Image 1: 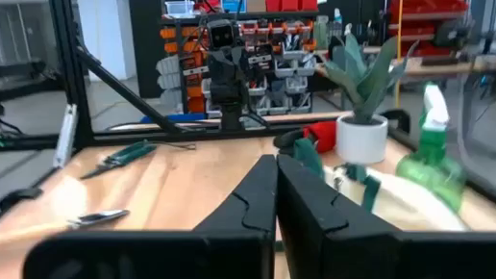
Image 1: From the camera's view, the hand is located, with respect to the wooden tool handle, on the right.
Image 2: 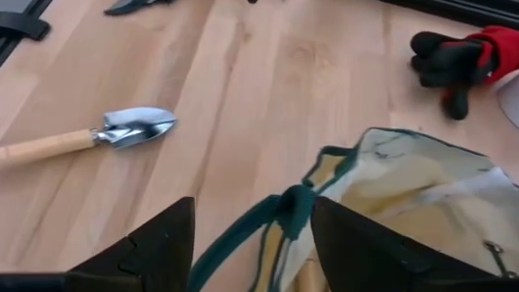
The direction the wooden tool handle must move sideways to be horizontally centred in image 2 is right.
